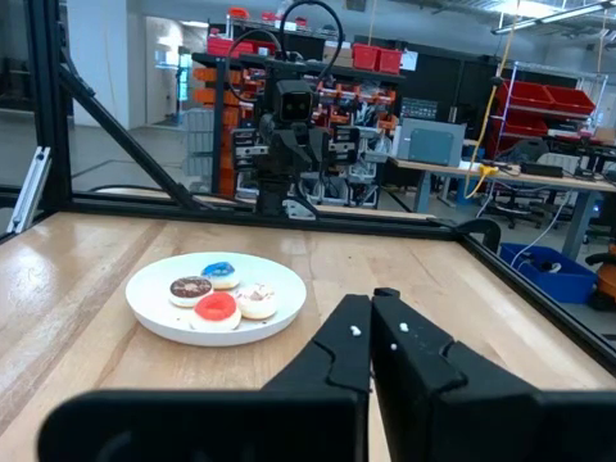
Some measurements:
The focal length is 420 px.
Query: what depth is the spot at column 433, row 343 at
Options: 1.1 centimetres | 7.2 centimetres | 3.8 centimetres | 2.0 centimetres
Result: 7.2 centimetres
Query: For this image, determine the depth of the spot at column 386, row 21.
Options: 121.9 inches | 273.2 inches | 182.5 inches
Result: 182.5 inches
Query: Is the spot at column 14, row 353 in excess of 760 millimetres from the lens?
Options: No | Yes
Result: No
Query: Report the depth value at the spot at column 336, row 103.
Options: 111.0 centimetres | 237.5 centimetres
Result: 237.5 centimetres
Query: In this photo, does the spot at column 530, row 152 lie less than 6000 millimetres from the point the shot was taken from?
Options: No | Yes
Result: Yes
